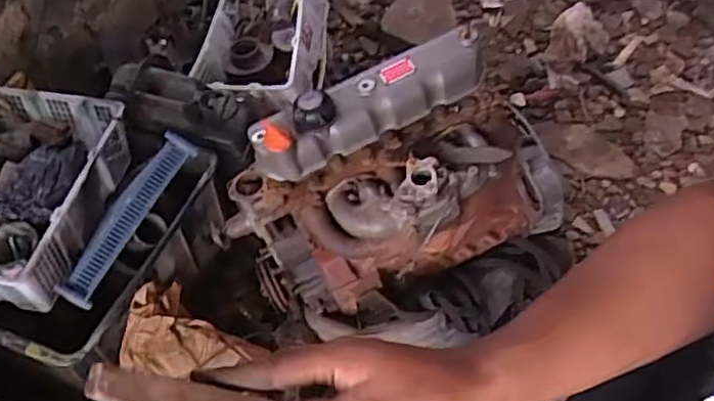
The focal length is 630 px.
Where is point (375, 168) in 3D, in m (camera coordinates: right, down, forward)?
(0.035, -0.060, 1.183)

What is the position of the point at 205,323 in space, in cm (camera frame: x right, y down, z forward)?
(-33.7, 27.3, 140.3)

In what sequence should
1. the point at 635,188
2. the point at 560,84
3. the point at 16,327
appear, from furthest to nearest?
1. the point at 560,84
2. the point at 635,188
3. the point at 16,327

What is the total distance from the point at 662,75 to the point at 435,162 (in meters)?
1.194

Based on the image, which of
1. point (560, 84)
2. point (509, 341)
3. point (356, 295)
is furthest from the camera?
point (560, 84)

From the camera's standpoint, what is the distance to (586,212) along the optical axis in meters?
1.715

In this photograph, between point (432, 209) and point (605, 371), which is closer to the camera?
point (605, 371)

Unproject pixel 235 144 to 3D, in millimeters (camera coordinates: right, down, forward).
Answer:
(-291, -134, 1510)

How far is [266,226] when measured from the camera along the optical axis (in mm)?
1187

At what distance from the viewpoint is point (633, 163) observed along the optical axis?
69.53 inches

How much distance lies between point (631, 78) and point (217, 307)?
1.398 m

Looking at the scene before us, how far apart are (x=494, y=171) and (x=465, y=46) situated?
24.0 centimetres

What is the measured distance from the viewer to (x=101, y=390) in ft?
1.190

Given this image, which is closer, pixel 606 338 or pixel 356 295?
pixel 606 338

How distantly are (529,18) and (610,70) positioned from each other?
1.095ft

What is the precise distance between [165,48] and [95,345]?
34.68 inches

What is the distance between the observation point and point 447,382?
36.7cm

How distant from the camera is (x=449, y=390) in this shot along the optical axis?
1.194ft

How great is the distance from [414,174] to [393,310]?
369mm

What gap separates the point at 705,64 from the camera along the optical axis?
1.933 m

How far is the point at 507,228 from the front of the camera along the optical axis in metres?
1.470

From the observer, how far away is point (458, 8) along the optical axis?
7.060 feet

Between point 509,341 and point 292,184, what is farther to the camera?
point 292,184
